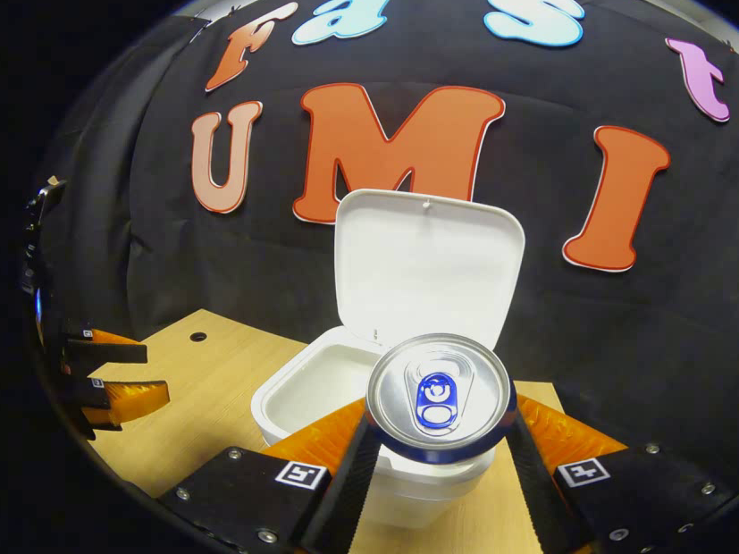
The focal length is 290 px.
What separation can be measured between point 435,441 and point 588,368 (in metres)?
0.61

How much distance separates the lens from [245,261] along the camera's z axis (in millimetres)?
689

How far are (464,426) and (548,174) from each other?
437 mm

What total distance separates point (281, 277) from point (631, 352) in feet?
2.71

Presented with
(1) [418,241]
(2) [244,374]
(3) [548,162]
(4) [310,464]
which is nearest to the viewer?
(4) [310,464]

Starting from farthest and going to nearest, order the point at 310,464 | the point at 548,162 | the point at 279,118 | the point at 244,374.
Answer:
the point at 244,374, the point at 279,118, the point at 548,162, the point at 310,464

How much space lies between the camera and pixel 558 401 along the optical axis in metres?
0.50

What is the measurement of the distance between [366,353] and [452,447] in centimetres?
24.9

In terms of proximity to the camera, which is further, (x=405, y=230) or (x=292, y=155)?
(x=292, y=155)

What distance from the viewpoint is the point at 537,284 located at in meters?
0.45

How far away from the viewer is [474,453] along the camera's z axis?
0.09 m

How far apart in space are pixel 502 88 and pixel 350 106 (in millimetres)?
259

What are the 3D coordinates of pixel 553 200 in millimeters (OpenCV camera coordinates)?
(287, -143, 375)

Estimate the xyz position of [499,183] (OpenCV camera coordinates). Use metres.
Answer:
(0.200, -0.171, 0.399)

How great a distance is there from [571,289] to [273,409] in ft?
1.66

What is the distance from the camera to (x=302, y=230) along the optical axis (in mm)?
574

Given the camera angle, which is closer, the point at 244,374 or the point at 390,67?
the point at 390,67

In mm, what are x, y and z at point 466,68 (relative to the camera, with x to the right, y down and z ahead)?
(128, -387, 329)

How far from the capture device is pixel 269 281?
68.1 cm

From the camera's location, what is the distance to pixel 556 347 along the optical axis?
0.48 metres

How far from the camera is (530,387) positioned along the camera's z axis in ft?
1.83

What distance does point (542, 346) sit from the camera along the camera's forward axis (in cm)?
49.5

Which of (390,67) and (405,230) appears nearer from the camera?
(405,230)
